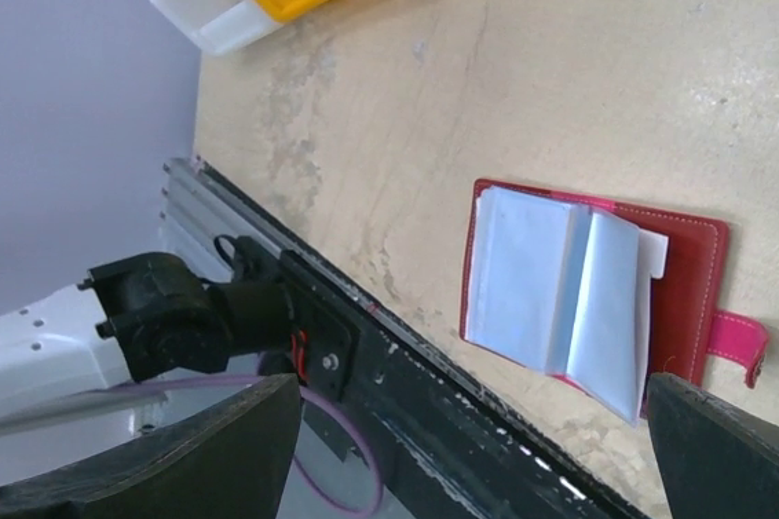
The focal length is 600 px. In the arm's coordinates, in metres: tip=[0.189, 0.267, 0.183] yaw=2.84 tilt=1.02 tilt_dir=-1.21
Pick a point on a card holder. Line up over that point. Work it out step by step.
Card holder: at (688, 285)
Spot straight below the gripper: (735, 324)
Gap right in the image: about -0.020 m
Gap up in the image: about 0.017 m
Image right, in the arm's axes = (cos(yaw), sin(yaw)) = (cos(2.84), sin(2.84)) = (-0.955, 0.297)
Image up, in the arm's axes = (-sin(yaw), cos(yaw)) = (-0.297, -0.955)
Move = gap right * image right + gap up * image up = -0.020 * (-0.955, 0.297) + 0.017 * (-0.297, -0.955) = (0.014, -0.022) m
New position = tip + move = (0.189, 0.267) + (0.014, -0.022) = (0.203, 0.245) m
Distance to move = sqrt(0.014^2 + (-0.022)^2) = 0.026 m
Lined up to begin with (within 0.02 m)? 0.026 >= 0.02, so no
